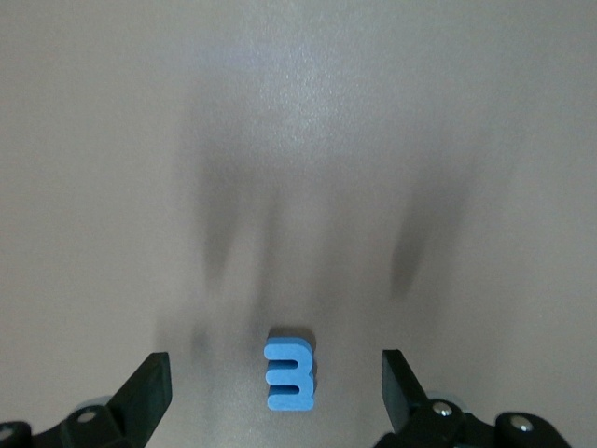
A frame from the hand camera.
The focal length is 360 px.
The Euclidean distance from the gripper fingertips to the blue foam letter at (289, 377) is 2cm.
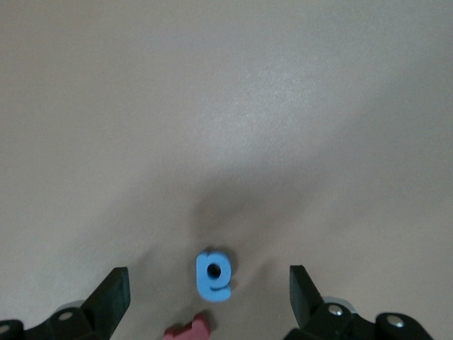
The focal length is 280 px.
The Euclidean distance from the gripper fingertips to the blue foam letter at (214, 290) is 3cm.
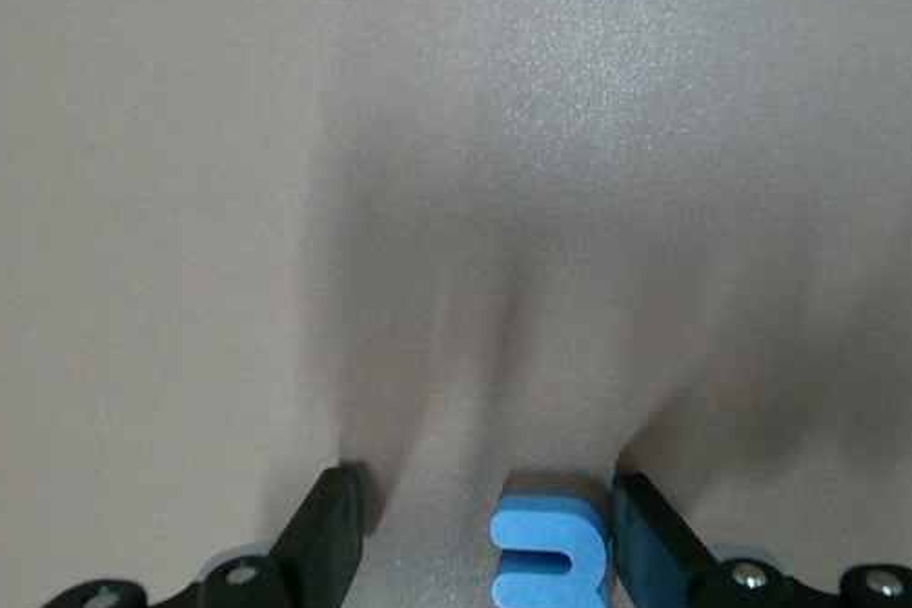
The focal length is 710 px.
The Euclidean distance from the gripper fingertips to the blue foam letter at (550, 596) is 3cm.
